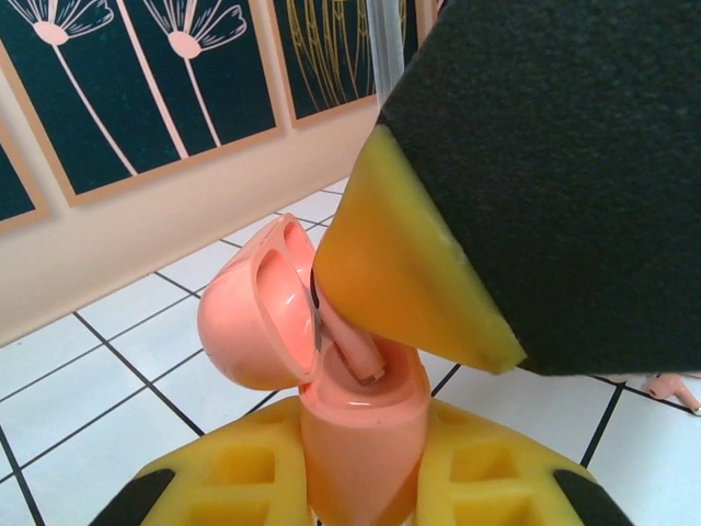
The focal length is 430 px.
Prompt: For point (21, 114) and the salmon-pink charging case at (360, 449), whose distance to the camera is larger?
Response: Point (21, 114).

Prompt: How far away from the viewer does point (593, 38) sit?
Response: 3.9 centimetres.

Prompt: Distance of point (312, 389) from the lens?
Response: 6.8 centimetres.

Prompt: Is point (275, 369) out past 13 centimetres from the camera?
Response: No.

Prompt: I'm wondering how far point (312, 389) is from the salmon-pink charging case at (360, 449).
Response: 1.2 centimetres.

